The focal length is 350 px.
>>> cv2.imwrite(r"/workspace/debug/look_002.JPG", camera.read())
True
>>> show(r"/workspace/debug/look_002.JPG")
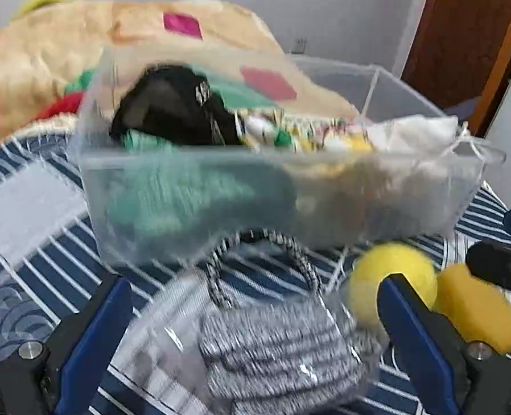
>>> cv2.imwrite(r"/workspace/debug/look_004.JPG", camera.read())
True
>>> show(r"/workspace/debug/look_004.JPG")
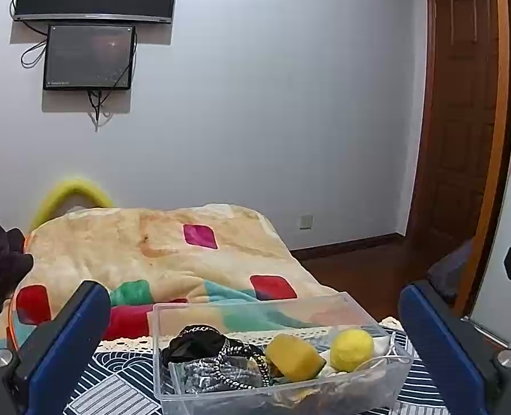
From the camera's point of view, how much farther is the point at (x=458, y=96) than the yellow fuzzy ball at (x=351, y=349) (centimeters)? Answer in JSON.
{"value_cm": 156.8}
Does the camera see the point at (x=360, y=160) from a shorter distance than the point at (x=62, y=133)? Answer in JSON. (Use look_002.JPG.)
{"value": true}
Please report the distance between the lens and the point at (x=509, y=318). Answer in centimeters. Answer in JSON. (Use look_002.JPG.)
{"value_cm": 15.4}
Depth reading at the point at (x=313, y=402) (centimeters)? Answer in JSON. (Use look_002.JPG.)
{"value_cm": 11.8}
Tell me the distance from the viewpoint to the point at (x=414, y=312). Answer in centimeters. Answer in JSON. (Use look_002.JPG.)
{"value_cm": 8.7}
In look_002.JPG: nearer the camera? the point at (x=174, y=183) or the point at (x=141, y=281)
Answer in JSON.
{"value": "point at (x=174, y=183)"}
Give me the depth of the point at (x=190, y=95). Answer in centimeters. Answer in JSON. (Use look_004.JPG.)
{"value_cm": 156.9}
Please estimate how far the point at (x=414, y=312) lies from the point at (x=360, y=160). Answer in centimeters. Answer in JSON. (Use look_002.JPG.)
{"value_cm": 9.9}
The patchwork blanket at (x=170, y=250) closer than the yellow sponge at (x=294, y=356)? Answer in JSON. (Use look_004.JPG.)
{"value": false}
